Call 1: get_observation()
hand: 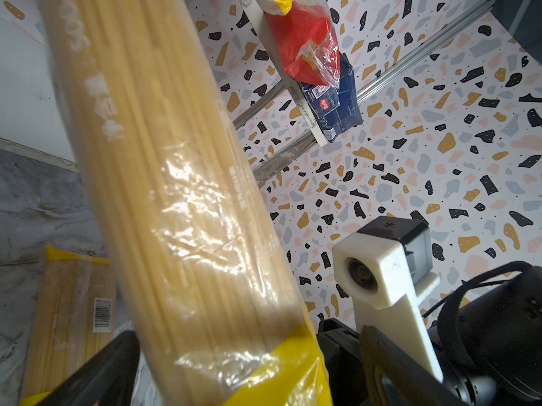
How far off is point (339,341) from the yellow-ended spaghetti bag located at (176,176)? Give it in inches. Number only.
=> 6.0
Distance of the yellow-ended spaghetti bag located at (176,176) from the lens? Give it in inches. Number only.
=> 2.6
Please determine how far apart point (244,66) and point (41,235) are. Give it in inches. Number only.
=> 22.2
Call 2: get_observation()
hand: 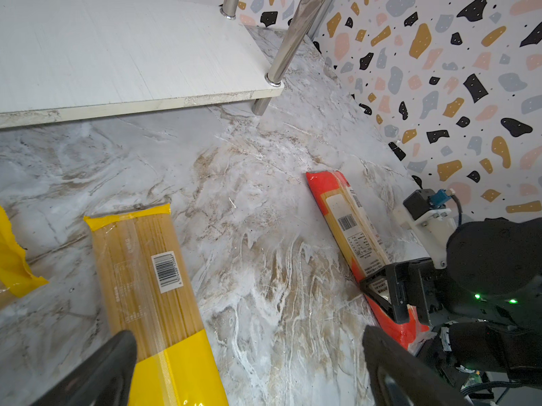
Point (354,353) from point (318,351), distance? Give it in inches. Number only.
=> 2.3
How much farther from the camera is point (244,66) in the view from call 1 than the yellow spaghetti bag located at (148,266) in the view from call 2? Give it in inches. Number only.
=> 15.7
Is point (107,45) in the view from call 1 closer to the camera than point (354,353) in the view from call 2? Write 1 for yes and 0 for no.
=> 1
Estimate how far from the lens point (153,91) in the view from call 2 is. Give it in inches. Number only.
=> 10.8
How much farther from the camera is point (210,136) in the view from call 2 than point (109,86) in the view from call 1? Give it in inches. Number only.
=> 12.2
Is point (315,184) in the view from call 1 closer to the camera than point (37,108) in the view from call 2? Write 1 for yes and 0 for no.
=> 0
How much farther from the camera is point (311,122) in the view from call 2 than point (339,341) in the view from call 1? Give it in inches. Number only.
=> 14.2
